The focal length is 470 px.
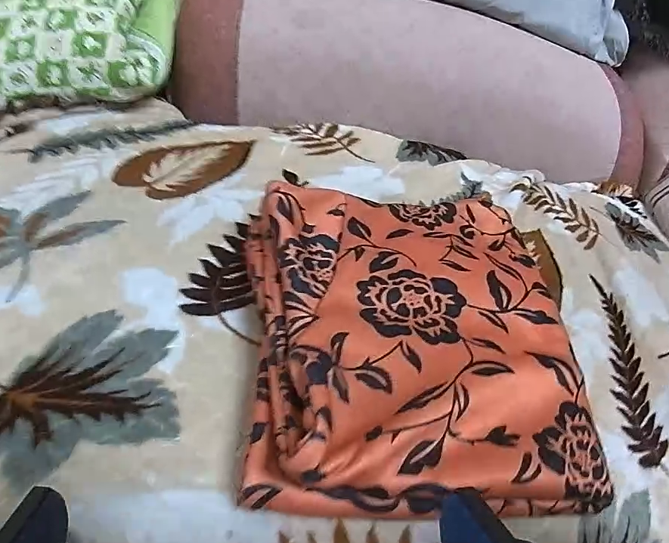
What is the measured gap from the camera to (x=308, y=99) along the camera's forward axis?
0.618 meters

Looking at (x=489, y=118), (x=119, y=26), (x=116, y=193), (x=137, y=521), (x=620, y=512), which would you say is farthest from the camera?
(x=489, y=118)

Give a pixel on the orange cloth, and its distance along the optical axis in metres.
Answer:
(412, 348), 0.277 metres

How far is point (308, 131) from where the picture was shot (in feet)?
2.003

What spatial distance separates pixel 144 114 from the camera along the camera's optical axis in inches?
21.66

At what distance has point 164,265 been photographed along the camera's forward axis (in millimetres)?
357

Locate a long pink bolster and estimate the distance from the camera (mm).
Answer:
(404, 61), 614 mm

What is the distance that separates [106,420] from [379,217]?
25.8 centimetres

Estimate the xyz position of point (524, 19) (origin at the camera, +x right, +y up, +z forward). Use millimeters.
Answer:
(340, 442, 669)

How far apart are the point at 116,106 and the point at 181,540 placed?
20.68 inches

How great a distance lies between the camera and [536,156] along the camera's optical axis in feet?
2.247

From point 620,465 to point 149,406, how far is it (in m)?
0.350

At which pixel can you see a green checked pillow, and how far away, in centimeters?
[19,38], 43.7 centimeters

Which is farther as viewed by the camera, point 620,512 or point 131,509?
point 620,512

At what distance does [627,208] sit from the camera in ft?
2.211

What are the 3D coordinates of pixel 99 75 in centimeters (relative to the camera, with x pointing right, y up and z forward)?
(-26.6, 25.2, 47.9)

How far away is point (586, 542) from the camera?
23.8cm

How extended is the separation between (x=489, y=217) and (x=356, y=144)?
230 mm

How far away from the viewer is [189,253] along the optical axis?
37.4 cm

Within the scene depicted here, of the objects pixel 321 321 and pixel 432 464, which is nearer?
pixel 432 464

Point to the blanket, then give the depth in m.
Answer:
[11, 310], 0.285 m
